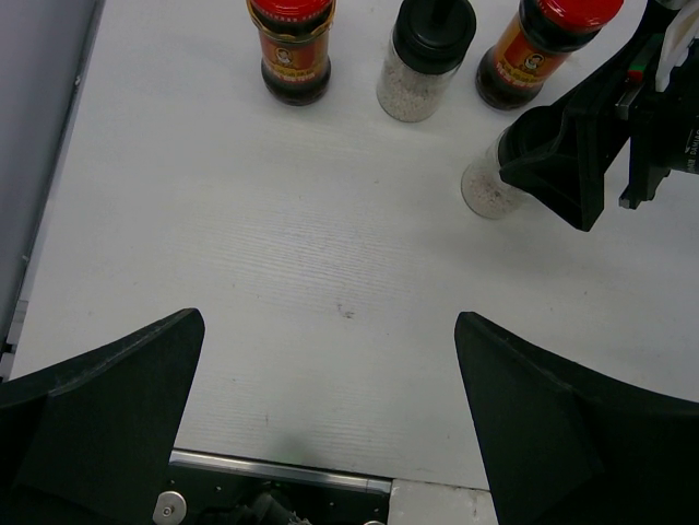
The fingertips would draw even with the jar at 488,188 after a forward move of 0.201 m.
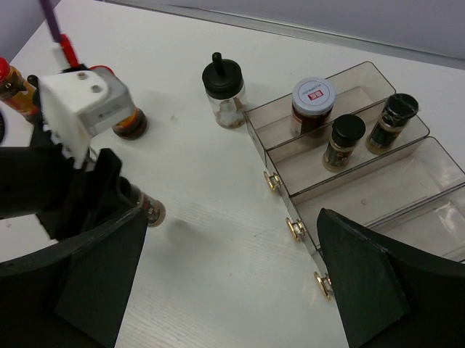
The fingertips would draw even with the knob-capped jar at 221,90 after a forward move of 0.294 m.
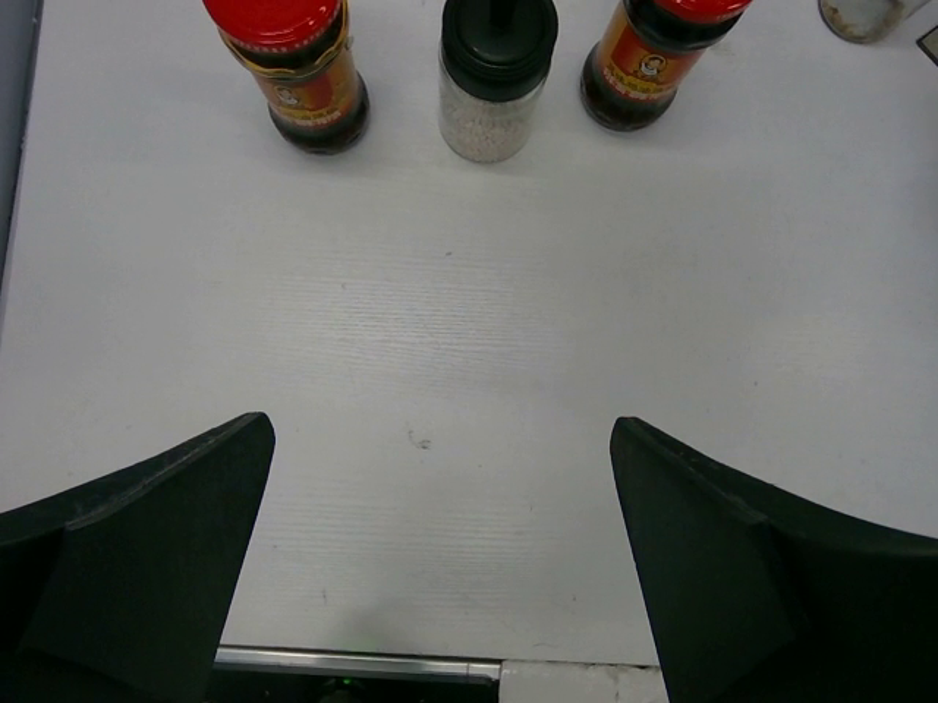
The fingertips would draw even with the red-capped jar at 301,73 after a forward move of 0.212 m.
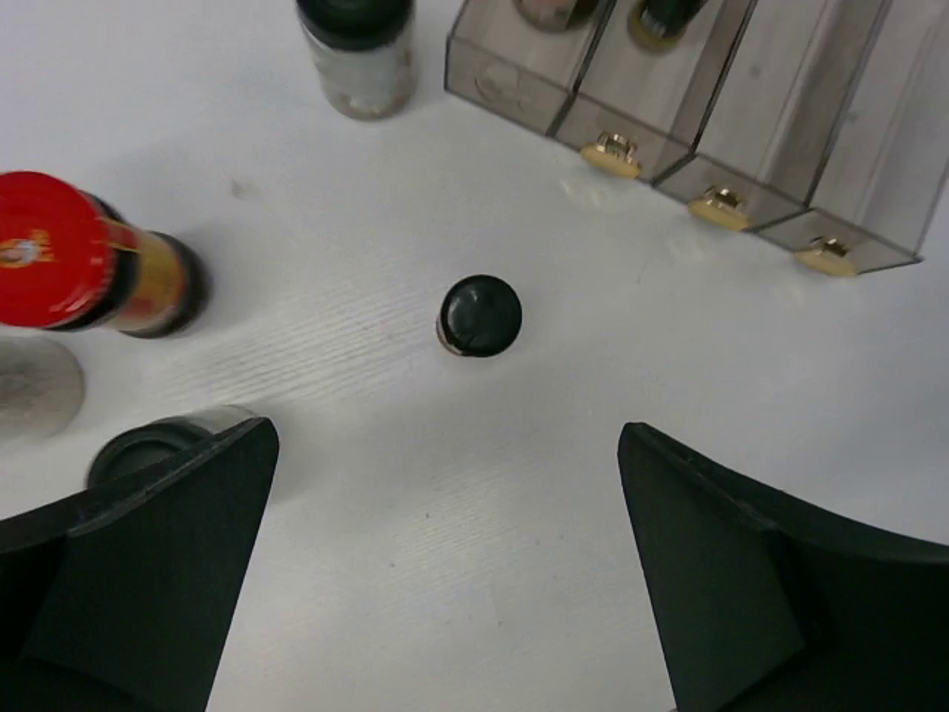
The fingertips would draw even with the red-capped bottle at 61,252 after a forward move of 0.105 m.
